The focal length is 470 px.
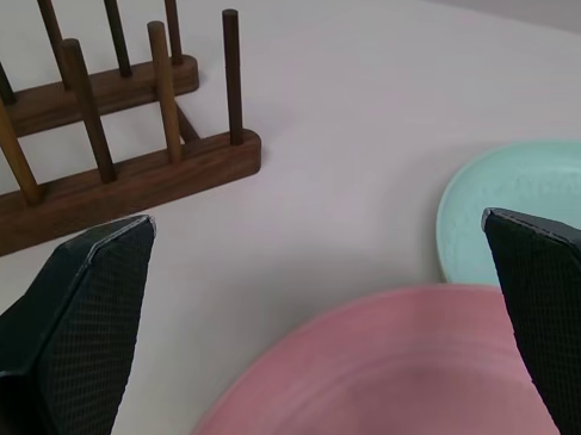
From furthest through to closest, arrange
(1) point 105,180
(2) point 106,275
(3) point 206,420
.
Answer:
(1) point 105,180
(3) point 206,420
(2) point 106,275

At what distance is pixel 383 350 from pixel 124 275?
12.2cm

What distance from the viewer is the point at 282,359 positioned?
0.16 m

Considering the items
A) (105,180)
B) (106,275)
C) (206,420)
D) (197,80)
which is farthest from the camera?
(197,80)

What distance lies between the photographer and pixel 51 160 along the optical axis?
28.1 cm

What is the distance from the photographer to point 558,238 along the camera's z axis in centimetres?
7.8

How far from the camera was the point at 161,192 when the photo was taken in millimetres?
254

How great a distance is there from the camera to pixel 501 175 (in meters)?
0.27

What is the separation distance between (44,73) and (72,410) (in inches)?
13.82

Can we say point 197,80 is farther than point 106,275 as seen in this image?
Yes

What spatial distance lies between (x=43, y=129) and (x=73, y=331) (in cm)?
27.7

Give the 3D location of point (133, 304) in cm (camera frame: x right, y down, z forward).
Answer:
(-2.9, 1.6, 8.6)

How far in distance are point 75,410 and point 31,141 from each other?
27.6cm

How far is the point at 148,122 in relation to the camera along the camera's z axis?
31.2cm

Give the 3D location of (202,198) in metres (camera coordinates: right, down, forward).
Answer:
(-0.050, -0.011, 0.265)

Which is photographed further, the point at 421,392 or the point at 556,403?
the point at 421,392

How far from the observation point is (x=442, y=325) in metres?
0.18

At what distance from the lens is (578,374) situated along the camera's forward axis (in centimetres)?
7.4

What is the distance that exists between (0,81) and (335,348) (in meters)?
0.25

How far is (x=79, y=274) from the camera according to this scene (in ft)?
0.22

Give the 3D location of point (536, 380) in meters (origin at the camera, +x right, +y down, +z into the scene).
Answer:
(0.044, 0.029, 0.086)

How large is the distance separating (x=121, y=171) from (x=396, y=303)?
16.0 cm

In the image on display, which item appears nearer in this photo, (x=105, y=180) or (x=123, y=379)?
(x=123, y=379)
